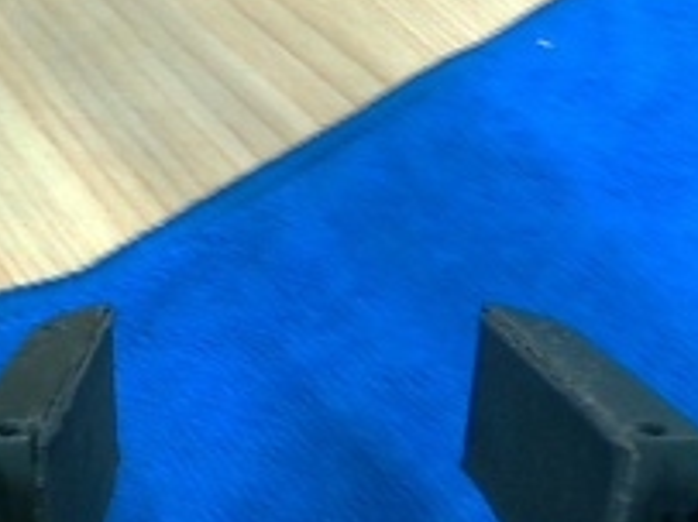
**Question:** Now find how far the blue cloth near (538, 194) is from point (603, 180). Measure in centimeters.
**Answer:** 1.5 cm

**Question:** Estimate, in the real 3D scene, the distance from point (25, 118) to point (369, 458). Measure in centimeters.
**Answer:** 12.0 cm

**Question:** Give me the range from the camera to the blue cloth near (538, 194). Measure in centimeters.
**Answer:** 17.4 cm

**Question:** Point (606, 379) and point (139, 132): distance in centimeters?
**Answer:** 13.2 cm

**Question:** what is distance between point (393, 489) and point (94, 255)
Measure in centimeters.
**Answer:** 8.1 cm

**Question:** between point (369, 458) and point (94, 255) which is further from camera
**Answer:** point (94, 255)

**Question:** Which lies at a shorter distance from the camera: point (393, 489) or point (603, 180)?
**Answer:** point (393, 489)

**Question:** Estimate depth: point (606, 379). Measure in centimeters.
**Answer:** 8.4 cm

